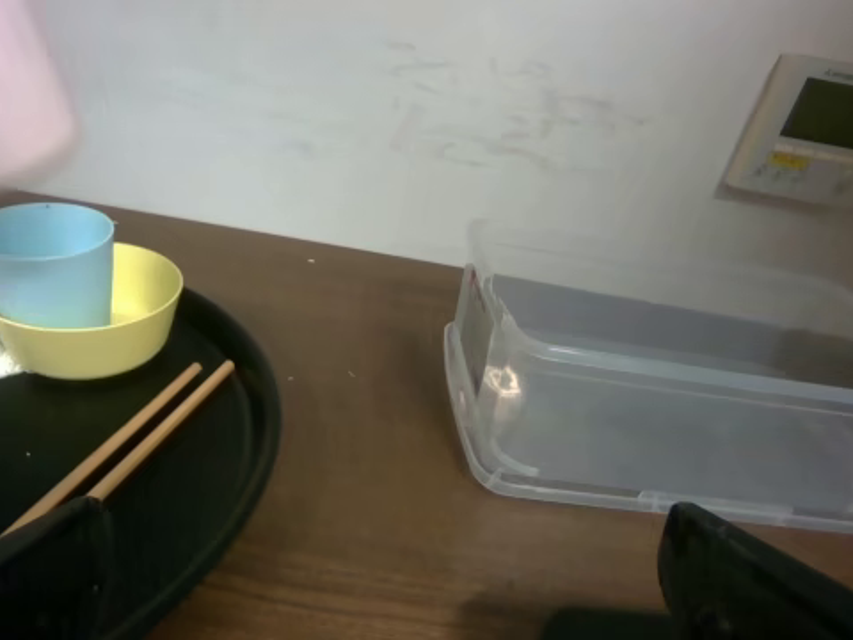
The tray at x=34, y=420 lies ahead of the gripper tips, along the gripper axis, by 7.8 inches.
Judging by eye, the bowl at x=70, y=354 is 13.3 inches from the camera.
The blue cup lies roughly 11.6 inches from the fingertips.
With respect to the fingers, the bowl at x=70, y=354 is located on the left.
The lateral correction needed for the tray is to the left.
